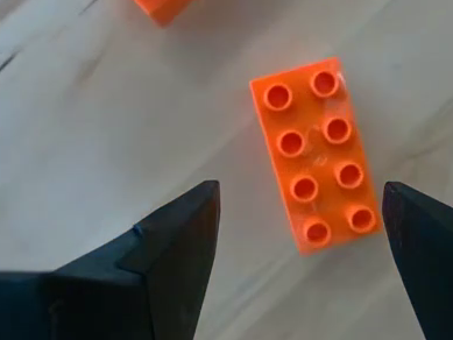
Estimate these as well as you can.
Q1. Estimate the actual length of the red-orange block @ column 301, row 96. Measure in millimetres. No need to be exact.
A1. I'd guess 61 millimetres.

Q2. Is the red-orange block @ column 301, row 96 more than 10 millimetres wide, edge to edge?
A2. Yes.

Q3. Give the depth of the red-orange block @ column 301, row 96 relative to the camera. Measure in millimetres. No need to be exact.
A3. About 126 millimetres from the camera.

